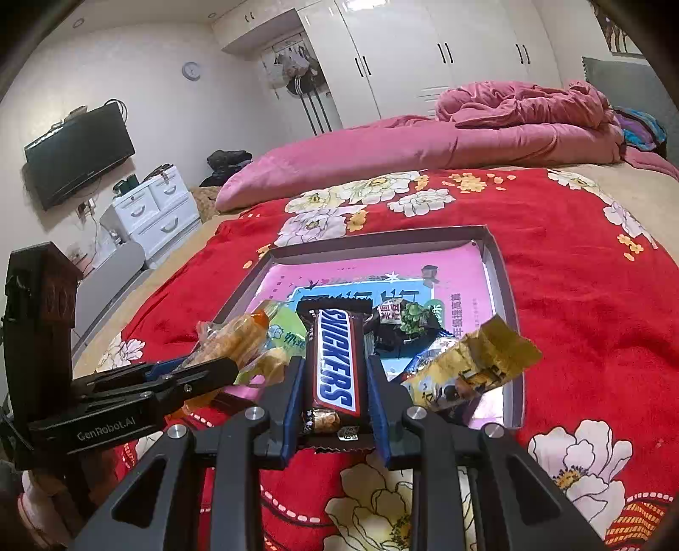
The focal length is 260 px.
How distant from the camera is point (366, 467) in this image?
14.7cm

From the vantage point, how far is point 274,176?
665mm

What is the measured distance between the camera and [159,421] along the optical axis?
0.299ft

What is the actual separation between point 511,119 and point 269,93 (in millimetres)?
3290

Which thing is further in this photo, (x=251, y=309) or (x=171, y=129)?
(x=171, y=129)

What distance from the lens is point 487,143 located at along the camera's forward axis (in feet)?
1.509

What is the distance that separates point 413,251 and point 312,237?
0.592 feet

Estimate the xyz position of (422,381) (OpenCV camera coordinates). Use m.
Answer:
(0.045, 0.044, 0.127)

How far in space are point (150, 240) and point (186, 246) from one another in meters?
0.784

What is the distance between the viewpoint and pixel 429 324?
188mm

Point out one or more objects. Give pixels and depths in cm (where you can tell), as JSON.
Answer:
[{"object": "gold wrapper", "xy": [475, 368], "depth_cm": 10.4}, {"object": "wall TV", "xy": [80, 152]}]

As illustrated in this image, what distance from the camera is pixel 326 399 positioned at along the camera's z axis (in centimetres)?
9.7

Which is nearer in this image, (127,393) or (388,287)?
(127,393)

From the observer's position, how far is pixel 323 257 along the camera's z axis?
1.152 ft

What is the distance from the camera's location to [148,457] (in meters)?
0.050

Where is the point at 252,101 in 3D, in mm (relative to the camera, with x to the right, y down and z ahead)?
(-994, -2316, 2326)

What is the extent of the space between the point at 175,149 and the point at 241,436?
237.8cm

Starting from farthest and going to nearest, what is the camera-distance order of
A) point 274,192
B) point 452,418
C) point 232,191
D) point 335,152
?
point 232,191, point 274,192, point 335,152, point 452,418
